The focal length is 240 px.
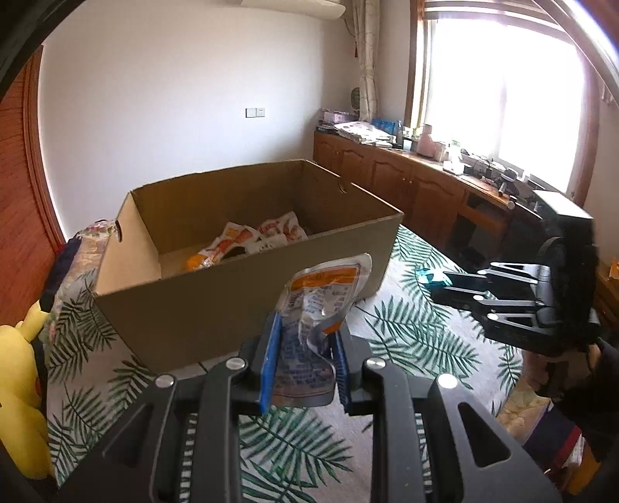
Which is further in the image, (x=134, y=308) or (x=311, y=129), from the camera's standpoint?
(x=311, y=129)

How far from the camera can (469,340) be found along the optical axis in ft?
0.815

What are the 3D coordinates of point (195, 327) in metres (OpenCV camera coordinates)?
(-0.096, 0.060, 0.181)

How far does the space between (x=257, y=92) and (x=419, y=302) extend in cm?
201.8

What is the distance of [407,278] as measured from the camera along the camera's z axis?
1.145ft

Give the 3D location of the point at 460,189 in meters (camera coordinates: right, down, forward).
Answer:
(0.819, -0.363, 1.049)

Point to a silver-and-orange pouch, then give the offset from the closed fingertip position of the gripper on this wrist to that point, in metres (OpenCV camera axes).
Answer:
(317, 313), offset (0.005, -0.009, -0.023)

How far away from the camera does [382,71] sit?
1529 millimetres

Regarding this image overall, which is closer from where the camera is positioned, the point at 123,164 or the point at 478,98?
the point at 478,98

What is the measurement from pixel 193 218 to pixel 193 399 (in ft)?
1.132

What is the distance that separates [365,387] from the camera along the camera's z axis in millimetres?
70

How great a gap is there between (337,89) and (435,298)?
238.6cm

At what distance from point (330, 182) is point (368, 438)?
0.332 metres

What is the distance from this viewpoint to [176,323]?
16.8 centimetres

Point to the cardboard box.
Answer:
[217,294]

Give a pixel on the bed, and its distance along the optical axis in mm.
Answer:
[418, 333], 263 mm

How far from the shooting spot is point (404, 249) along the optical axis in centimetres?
41.2

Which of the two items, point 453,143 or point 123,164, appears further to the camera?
point 123,164

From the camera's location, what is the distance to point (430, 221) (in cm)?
129.9

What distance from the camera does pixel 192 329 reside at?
0.181m
